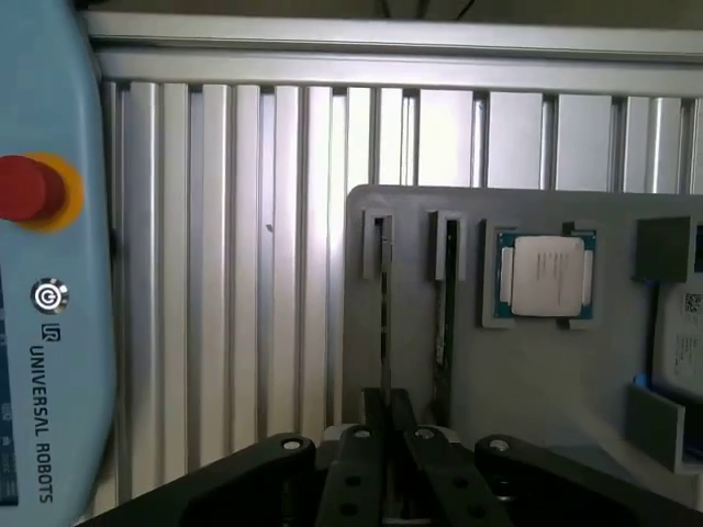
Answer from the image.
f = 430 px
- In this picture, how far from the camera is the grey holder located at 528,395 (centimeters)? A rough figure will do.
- Estimated at 24 centimeters.
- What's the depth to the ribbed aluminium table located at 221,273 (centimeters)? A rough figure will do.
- The ribbed aluminium table located at 221,273 sits about 24 centimeters away.
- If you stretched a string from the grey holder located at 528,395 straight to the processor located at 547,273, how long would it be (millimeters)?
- The distance is about 71 millimeters.
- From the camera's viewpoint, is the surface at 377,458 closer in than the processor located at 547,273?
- yes
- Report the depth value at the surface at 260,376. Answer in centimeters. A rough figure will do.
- Approximately 25 centimeters.
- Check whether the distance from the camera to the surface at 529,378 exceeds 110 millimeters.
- yes
